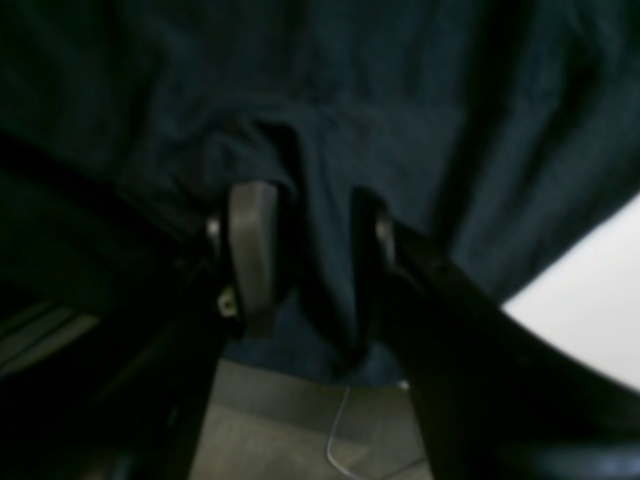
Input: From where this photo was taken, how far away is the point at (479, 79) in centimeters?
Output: Roughly 14.9 centimetres.
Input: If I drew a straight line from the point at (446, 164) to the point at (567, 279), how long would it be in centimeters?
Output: Roughly 8.9 centimetres.
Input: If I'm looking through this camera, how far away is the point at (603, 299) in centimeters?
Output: Roughly 18.3 centimetres.
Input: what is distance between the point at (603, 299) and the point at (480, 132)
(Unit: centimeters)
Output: Roughly 11.1 centimetres.
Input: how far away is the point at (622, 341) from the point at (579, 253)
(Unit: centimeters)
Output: Roughly 5.8 centimetres.
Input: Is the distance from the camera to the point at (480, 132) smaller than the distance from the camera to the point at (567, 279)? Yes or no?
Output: Yes.
